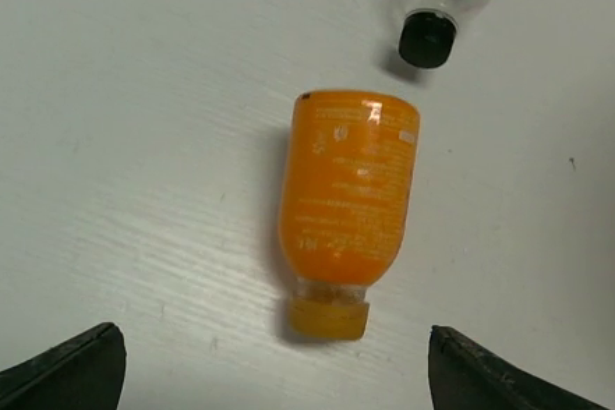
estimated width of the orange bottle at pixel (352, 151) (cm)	5.9
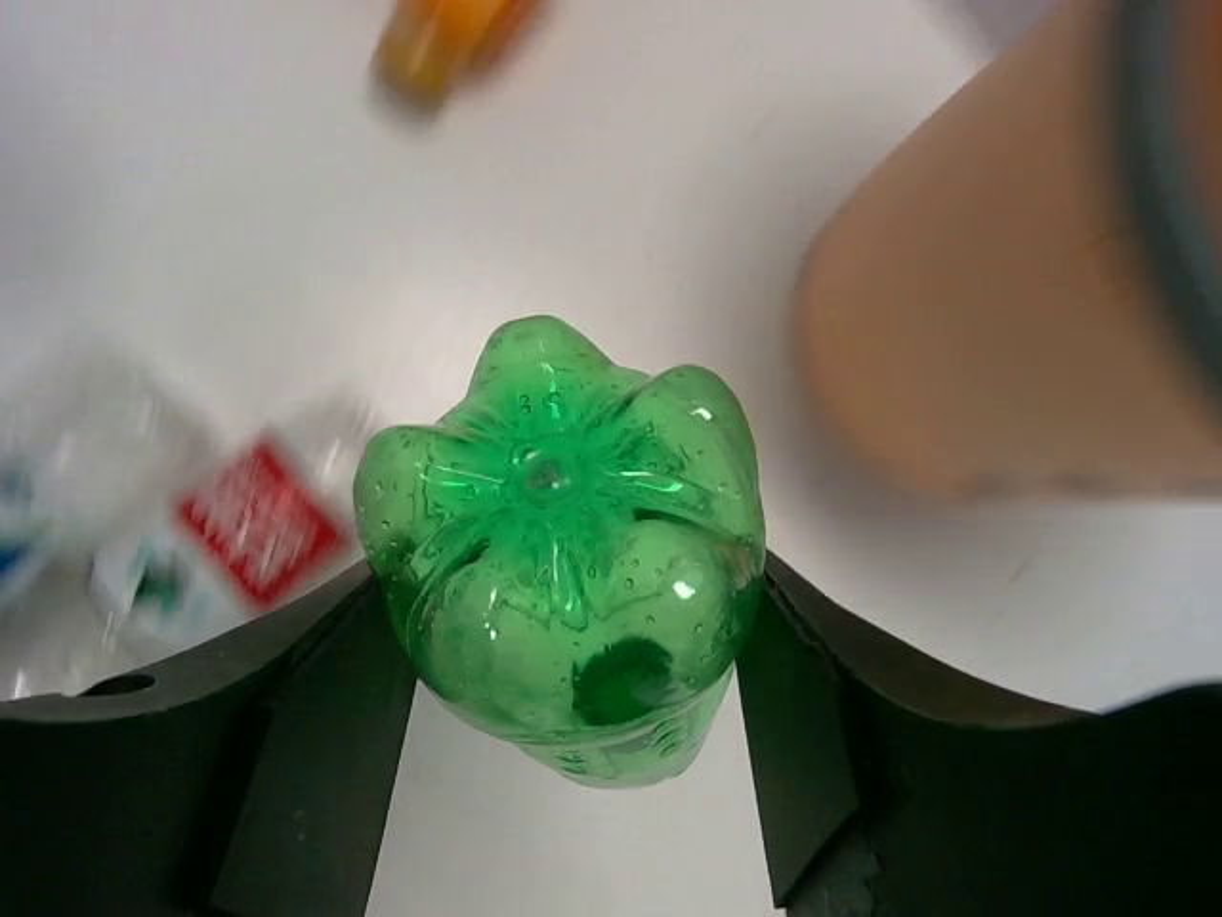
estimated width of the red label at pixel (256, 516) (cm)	4.5
